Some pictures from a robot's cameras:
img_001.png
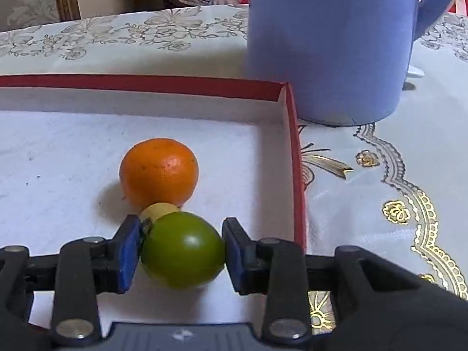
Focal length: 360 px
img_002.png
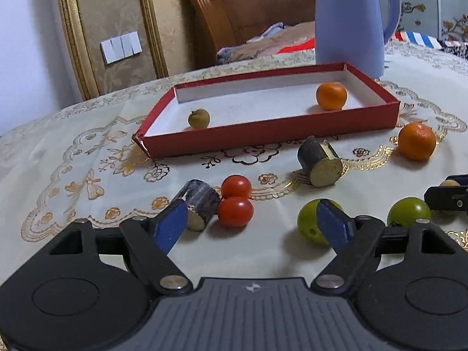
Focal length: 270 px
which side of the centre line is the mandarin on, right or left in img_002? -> Right.
